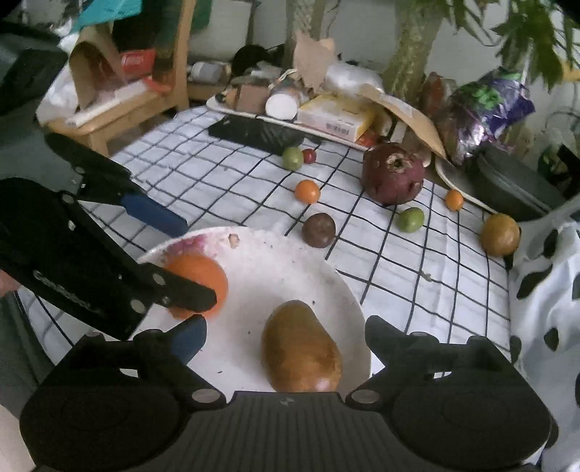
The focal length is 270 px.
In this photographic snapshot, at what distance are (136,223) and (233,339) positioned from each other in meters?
0.179

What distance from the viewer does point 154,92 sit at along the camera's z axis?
65.7 cm

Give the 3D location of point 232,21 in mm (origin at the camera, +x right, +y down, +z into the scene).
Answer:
(-199, -834, 700)

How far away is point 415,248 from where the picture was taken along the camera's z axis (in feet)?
0.900

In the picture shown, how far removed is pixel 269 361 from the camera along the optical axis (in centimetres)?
16.0

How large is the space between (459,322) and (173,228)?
10.54 inches

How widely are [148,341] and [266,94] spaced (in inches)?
17.52

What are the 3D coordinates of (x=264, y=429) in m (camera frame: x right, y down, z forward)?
(-0.005, 0.035, 0.046)

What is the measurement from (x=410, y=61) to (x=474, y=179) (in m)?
0.249

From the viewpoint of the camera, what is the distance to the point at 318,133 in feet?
1.269

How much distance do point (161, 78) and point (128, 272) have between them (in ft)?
2.904

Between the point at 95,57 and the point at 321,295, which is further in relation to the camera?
the point at 95,57

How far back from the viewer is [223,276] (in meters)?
0.183

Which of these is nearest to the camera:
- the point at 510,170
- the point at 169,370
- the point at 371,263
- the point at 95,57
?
the point at 169,370

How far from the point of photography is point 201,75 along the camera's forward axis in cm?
76.4

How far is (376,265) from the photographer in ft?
0.839

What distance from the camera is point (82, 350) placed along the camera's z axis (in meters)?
0.066

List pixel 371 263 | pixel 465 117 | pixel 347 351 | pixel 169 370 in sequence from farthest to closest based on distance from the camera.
pixel 465 117 → pixel 371 263 → pixel 347 351 → pixel 169 370

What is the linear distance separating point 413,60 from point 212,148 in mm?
393

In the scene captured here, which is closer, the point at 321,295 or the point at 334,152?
the point at 321,295

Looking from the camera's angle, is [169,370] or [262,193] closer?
[169,370]

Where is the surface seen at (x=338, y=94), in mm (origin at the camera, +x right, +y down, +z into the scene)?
(94, -293, 437)

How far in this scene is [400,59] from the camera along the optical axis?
37.8cm
